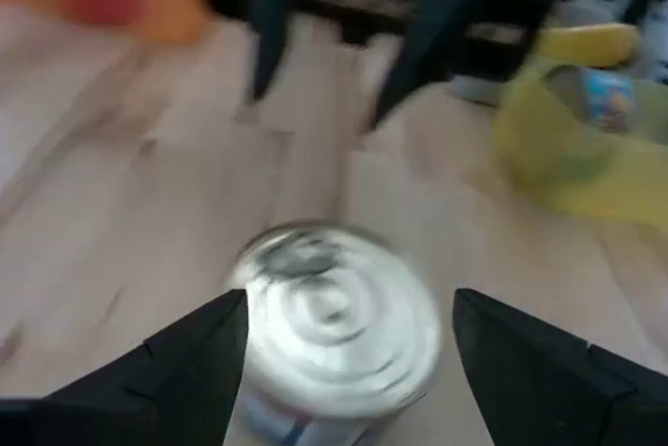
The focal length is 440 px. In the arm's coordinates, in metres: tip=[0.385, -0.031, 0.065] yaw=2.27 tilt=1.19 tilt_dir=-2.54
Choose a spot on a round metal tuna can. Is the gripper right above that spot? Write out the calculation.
Round metal tuna can: pixel (345, 323)
Going straight down, the gripper lands at: (315, 389)
Error right in the picture ≈ 0.011 m
Error up in the picture ≈ 0.026 m
Picture right, in the arm's axes = (cos(yaw), sin(yaw)) = (cos(2.27), sin(2.27)) = (-0.644, 0.765)
Picture up, in the arm's axes = (-sin(yaw), cos(yaw)) = (-0.765, -0.644)
Move = error right × picture right + error up × picture up = 0.011 × (-0.644, 0.765) + 0.026 × (-0.765, -0.644) = (-0.027, -0.008) m
New position = tip + move = (0.385, -0.031) + (-0.027, -0.008) = (0.358, -0.039) m
Length of the move = √((-0.027)² + (-0.008)²) = 0.028 m
Lined up (within 0.02 m)? 0.028 ≥ 0.02, so no
